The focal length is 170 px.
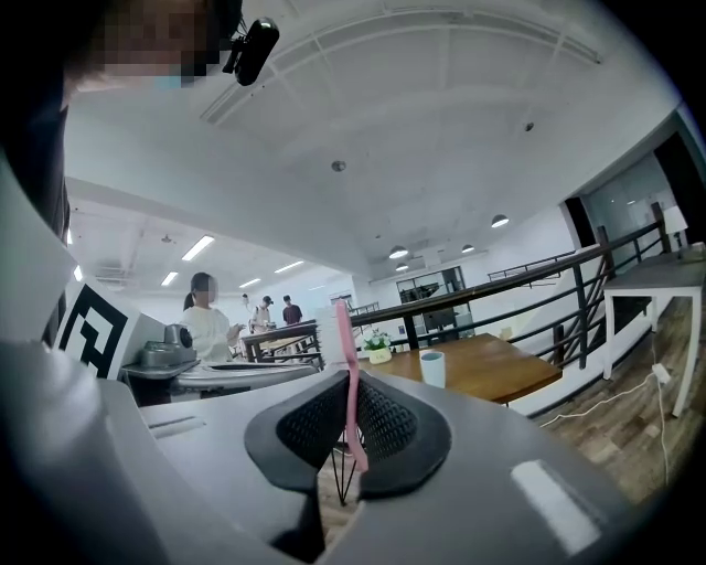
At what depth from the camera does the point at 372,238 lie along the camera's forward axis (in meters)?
5.15

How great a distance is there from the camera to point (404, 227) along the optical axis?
4.88m

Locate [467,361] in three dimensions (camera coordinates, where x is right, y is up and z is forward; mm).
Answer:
(471, -320, 575)

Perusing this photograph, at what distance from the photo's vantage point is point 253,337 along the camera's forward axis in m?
1.41

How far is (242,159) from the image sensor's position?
1.65 m

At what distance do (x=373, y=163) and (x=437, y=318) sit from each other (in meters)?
6.18

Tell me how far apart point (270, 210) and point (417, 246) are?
5568mm

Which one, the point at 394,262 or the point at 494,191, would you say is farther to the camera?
the point at 394,262

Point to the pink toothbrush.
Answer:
(344,347)

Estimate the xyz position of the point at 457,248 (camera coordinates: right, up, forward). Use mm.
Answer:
(4318, 1472, 6201)

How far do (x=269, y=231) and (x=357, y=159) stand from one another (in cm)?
189.1

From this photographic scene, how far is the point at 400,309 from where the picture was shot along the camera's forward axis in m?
1.02

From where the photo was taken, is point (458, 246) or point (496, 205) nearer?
point (496, 205)

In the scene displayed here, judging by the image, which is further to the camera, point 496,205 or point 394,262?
point 394,262

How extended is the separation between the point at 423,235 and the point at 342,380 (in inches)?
245.20

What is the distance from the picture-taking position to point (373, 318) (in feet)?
3.53

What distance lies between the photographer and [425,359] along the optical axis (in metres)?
0.51

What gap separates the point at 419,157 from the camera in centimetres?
255.2
